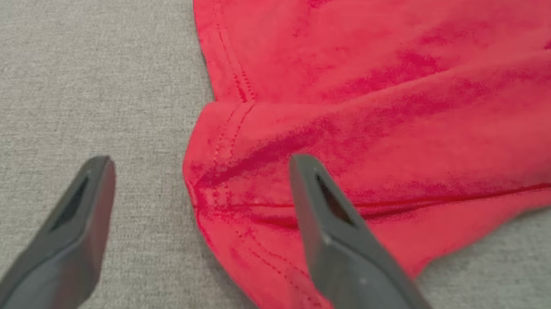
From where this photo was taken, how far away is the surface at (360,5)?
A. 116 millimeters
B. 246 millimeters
B
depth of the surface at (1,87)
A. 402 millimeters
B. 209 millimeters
B
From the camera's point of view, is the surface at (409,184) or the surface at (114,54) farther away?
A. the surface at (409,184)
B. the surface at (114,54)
B
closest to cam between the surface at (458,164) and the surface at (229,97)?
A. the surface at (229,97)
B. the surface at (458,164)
B
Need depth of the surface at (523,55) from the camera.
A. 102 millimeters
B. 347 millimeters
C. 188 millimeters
C
